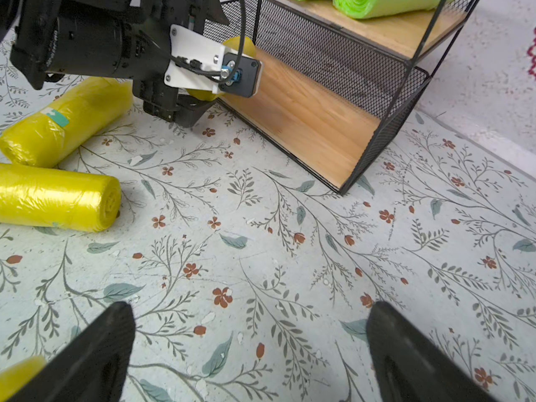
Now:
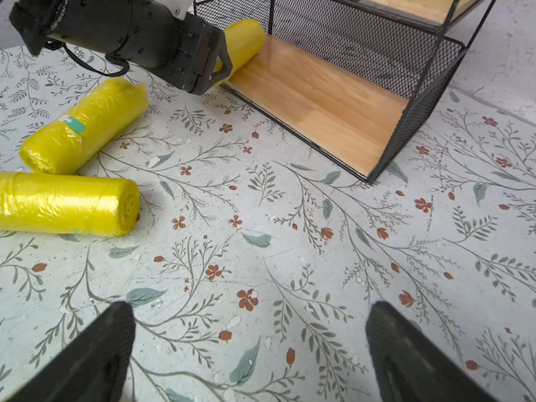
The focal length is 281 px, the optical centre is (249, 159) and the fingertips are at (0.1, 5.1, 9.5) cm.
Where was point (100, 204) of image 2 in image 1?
[82, 200]
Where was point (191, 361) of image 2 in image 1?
[166, 354]
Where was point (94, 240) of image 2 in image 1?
[72, 234]
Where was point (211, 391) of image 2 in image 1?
[184, 382]
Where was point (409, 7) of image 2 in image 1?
[384, 41]
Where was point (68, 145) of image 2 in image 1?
[50, 138]
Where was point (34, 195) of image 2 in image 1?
[14, 186]
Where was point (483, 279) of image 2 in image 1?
[433, 285]
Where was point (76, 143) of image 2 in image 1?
[59, 137]
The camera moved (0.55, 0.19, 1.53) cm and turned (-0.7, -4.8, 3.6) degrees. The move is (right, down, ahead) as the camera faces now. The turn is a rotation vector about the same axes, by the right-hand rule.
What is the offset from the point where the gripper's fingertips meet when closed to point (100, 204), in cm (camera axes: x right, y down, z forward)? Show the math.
In image 1: (82, 200)
Lens distortion: small
With the camera's turn undone = (82, 200) rotated by (0.7, 4.8, -3.6) degrees = (115, 204)
Shift in x = 115 − 100 = 15 px
Pixels from centre = 115 − 249 = -134 px
Depth = (focal length × move right − pixels from centre × move ahead) ÷ shift = (281 × 0.55 − (-134) × 1.53) ÷ 15 = (154.55 − (-205.02)) ÷ 15 = 359.57 ÷ 15 = 24.0 cm
Right of the camera ≈ -12.8 cm
Down from the camera ≈ 3.7 cm
From the fingertips = (right, down, depth) − fingertips = (-12.8, 3.7, 24.0) − (0.1, 5.1, 9.5) = (-12.9, -1.4, 14.5) cm
Between the fingers? no
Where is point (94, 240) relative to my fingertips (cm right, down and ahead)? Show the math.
In image 1: (72, 234)
Lens distortion: small
With the camera's turn undone = (72, 234) rotated by (0.7, 4.8, -3.6) degrees = (108, 237)
Shift in x = 108 − 94 = 14 px
Pixels from centre = 108 − 249 = -141 px
Depth = (focal length × move right − pixels from centre × move ahead) ÷ shift = (281 × 0.55 − (-141) × 1.53) ÷ 14 = (154.55 − (-215.73)) ÷ 14 = 370.28 ÷ 14 = 26.4 cm
Right of the camera ≈ -14.6 cm
Down from the camera ≈ 7.1 cm
From the fingertips = (right, down, depth) − fingertips = (-14.6, 7.1, 26.4) − (0.1, 5.1, 9.5) = (-14.7, 2.0, 16.9) cm
Between the fingers? no
